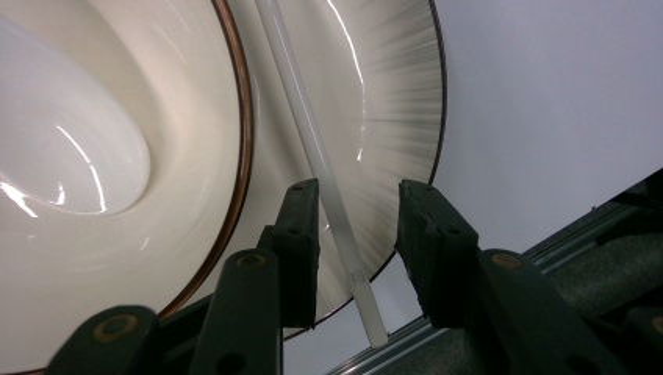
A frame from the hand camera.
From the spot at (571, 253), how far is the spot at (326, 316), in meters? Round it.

1.16

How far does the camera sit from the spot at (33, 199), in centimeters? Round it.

11

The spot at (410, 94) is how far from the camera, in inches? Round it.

5

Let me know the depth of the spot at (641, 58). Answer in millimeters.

153

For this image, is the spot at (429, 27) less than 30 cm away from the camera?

Yes.

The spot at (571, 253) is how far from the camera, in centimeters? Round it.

102

